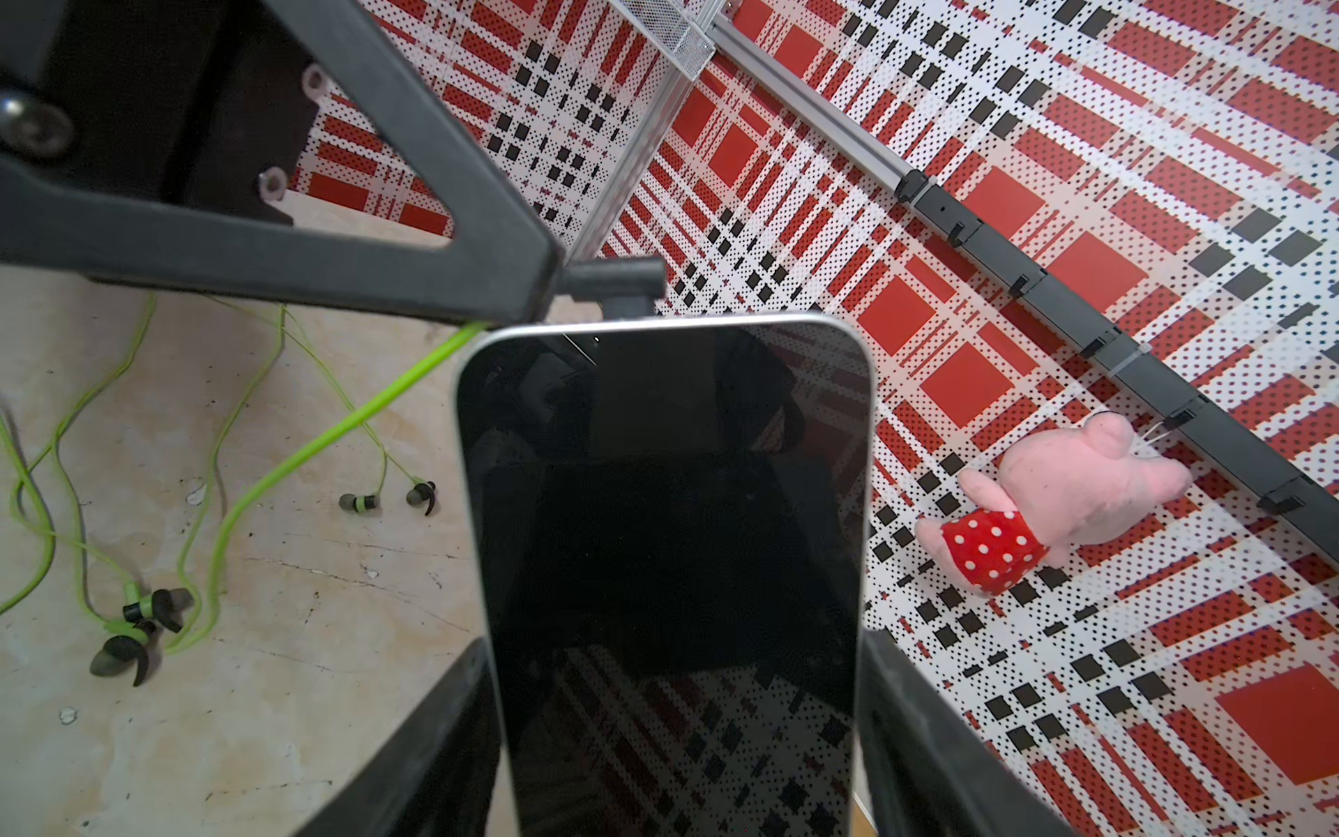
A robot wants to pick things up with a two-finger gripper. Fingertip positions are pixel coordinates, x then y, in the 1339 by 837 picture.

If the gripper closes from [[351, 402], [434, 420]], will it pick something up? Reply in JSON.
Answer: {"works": true}

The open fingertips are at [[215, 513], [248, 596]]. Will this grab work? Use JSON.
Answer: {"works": false, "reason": "slips"}

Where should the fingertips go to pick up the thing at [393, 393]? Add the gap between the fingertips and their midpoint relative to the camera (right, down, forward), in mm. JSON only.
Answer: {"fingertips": [[366, 364], [408, 432]], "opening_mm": 57, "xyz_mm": [-189, -9, 307]}

